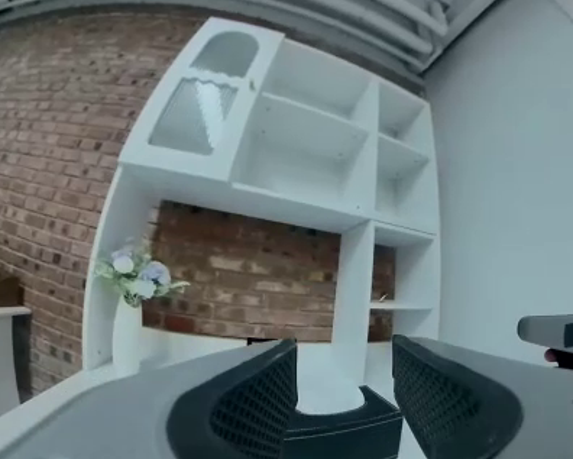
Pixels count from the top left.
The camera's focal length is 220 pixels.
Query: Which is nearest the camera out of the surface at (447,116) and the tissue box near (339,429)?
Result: The tissue box near (339,429).
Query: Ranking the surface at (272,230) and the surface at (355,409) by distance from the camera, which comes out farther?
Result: The surface at (272,230).
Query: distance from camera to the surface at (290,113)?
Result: Around 26.4 inches.
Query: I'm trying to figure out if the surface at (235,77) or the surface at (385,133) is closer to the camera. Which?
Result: The surface at (235,77).
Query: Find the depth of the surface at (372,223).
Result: Around 23.5 inches.
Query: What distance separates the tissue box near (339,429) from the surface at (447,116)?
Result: Around 60.5 inches.
